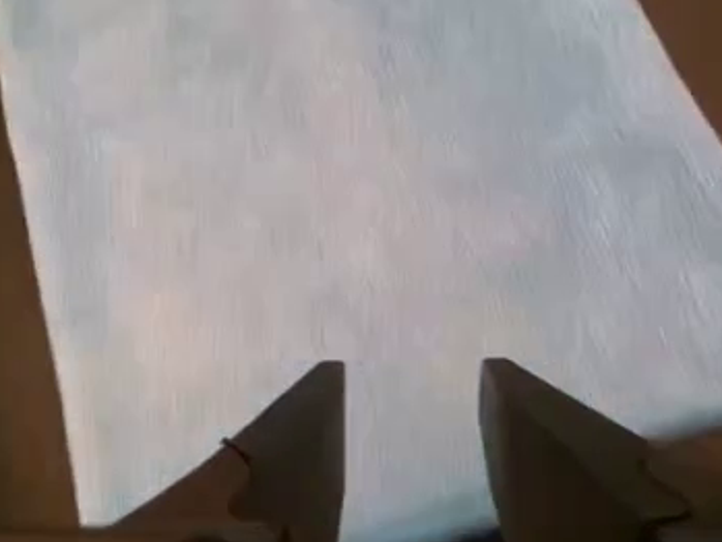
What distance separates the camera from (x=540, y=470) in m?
0.080

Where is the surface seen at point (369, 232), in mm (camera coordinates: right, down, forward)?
(2, -11, 190)

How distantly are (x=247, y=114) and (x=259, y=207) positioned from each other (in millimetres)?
31

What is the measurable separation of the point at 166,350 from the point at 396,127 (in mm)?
94

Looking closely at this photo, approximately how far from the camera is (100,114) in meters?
0.224

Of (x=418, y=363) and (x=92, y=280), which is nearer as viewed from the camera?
(x=418, y=363)

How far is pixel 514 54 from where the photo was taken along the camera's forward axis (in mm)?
190

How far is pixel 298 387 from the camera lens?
0.092 metres

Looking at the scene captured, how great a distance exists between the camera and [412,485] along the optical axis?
0.566ft

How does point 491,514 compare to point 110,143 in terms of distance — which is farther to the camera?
point 110,143

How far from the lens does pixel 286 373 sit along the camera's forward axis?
0.188 meters

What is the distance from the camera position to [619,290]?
6.71 inches

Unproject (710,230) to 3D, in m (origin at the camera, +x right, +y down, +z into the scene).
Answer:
(0.087, -0.010, 0.168)

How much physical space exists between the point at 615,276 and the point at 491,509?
66 millimetres

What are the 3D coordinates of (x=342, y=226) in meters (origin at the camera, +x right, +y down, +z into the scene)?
(-0.005, -0.013, 0.192)

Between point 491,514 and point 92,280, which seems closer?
point 491,514

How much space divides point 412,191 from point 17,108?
14.9 cm

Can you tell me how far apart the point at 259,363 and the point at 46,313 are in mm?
77

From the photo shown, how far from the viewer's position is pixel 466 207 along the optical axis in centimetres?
18.4

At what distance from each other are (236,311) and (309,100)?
0.220 ft

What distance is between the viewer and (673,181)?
172mm
